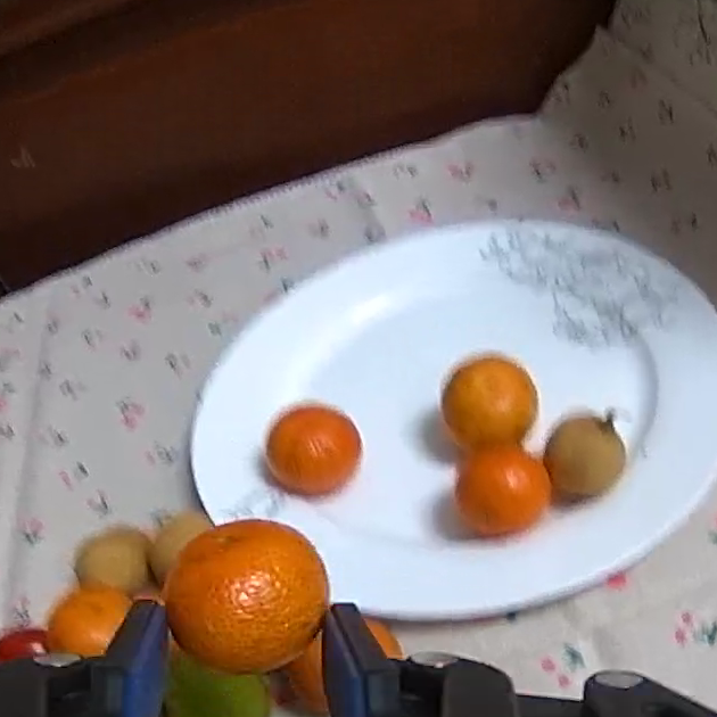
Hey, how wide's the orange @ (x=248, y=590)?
2.9 cm.
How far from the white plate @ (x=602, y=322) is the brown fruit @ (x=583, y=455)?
9.3 cm.
